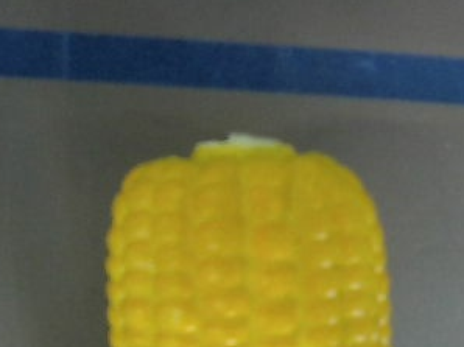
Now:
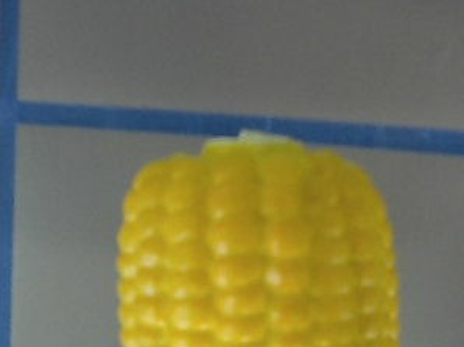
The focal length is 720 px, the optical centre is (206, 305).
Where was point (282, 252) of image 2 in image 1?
moved
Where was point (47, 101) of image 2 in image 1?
out of view
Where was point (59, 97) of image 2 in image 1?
out of view
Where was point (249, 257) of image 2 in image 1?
moved
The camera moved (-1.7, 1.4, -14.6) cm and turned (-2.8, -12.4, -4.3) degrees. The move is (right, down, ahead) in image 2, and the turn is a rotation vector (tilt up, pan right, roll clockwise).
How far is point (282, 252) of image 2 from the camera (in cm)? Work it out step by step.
In image 1: it moved, so can't triangulate
Depth by eye ≈ 11.4 cm
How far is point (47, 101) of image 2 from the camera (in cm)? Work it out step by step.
In image 1: out of view, so can't triangulate
Depth by eye ≈ 30.0 cm
